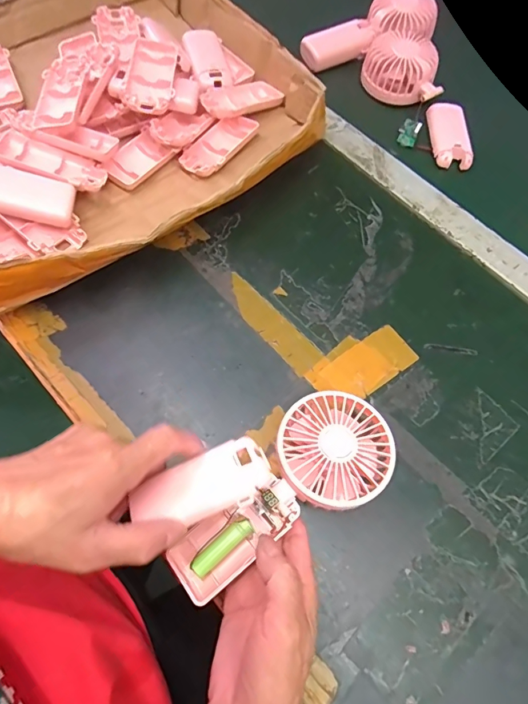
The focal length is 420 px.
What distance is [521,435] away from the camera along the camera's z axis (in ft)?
1.21

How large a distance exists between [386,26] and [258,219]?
306 millimetres

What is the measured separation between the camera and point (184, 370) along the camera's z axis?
1.235ft

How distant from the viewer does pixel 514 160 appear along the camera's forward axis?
495 mm

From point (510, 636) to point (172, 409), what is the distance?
1.028ft

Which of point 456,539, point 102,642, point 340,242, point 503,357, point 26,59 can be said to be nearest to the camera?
point 102,642

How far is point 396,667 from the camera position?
29.7 cm

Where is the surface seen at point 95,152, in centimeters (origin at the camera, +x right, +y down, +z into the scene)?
(-17.0, -20.1, 42.4)

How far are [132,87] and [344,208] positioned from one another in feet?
0.81

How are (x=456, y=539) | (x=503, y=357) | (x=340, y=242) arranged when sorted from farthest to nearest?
(x=340, y=242) → (x=503, y=357) → (x=456, y=539)

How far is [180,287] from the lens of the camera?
0.41 m

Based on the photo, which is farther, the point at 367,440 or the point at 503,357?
the point at 503,357

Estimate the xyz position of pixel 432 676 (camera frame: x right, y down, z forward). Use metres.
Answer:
(0.121, 0.233, 0.297)

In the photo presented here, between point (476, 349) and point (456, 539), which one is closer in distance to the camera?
point (456, 539)

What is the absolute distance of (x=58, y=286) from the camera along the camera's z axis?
36.8 centimetres

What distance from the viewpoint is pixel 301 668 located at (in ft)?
0.76

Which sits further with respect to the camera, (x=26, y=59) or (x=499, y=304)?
(x=26, y=59)

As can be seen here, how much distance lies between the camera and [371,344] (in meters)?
0.40

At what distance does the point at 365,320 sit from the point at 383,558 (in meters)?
0.21

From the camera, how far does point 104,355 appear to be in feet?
1.24

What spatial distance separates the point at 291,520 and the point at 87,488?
0.14 metres

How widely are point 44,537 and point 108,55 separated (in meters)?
0.46

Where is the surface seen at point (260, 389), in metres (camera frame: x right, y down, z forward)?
(-0.003, 0.033, 0.374)
